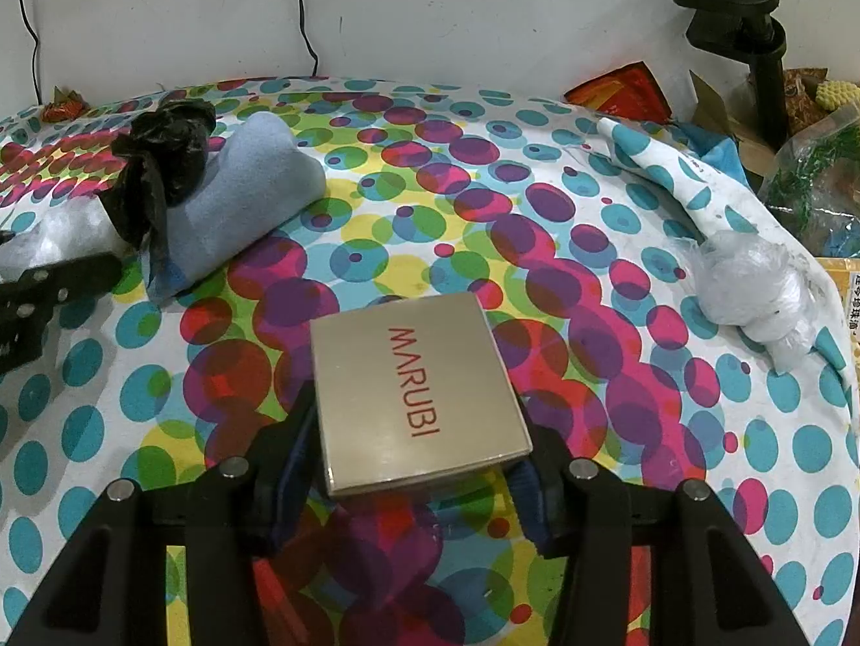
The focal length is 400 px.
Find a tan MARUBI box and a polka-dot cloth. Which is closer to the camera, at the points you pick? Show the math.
Tan MARUBI box: at (415, 394), depth ≈ 8.4 cm
Polka-dot cloth: at (548, 209), depth ≈ 19.1 cm
Compare the depths: 8.4 < 19.1
Answer: tan MARUBI box
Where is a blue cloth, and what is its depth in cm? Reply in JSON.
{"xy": [259, 180], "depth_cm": 15.3}
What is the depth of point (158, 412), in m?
0.119
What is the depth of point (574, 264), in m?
0.168
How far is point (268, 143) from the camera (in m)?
0.152
